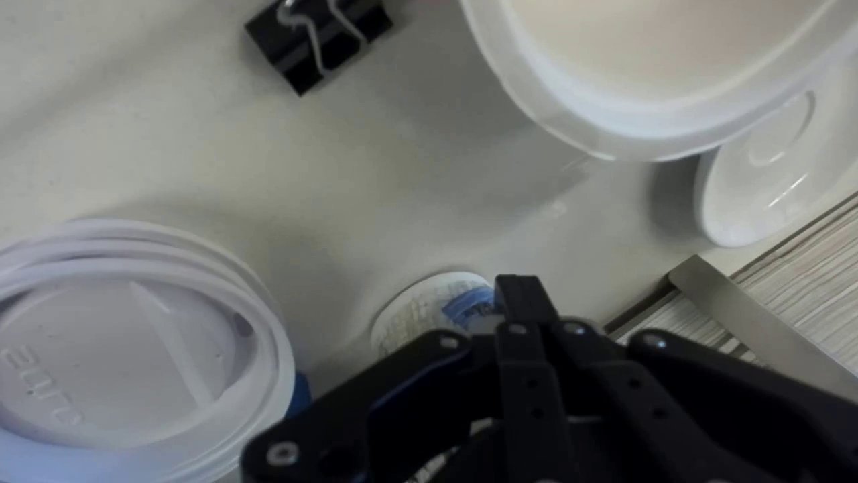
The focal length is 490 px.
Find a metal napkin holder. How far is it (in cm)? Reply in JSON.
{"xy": [764, 329], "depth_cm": 24.3}
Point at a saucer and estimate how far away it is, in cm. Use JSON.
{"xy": [770, 172], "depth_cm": 24.3}
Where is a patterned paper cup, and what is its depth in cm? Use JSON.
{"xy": [415, 312], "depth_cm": 19.6}
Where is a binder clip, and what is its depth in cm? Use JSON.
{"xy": [318, 40], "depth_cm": 11.8}
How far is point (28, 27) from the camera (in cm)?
10.6
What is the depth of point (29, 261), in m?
0.11
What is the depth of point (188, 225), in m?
0.15
